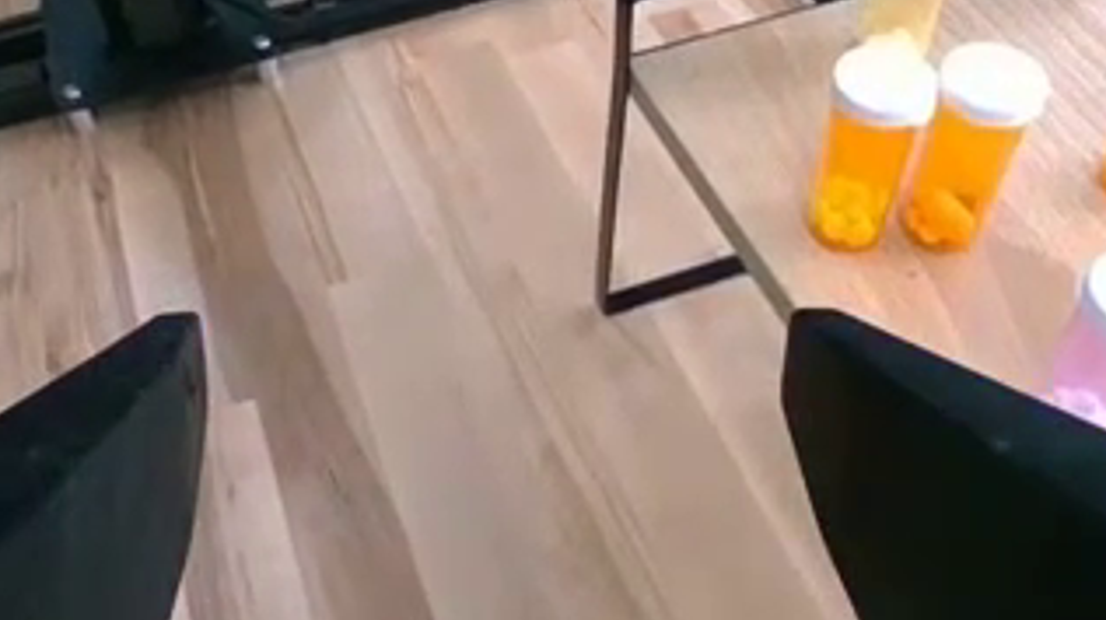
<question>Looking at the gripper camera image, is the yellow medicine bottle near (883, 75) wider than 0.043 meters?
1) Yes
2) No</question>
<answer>2</answer>
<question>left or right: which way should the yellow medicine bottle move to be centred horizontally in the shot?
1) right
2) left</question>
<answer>2</answer>
